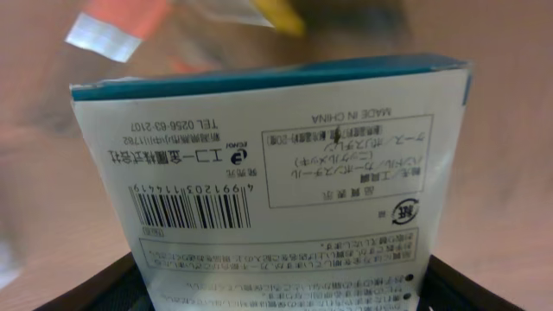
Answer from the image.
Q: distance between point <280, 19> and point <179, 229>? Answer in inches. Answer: 7.7 in
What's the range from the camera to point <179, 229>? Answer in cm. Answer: 6.3 cm
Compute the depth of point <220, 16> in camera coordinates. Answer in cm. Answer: 21.8 cm
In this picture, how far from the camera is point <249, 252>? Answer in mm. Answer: 65 mm
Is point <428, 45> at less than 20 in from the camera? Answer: yes
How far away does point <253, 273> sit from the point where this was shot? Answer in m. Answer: 0.067 m
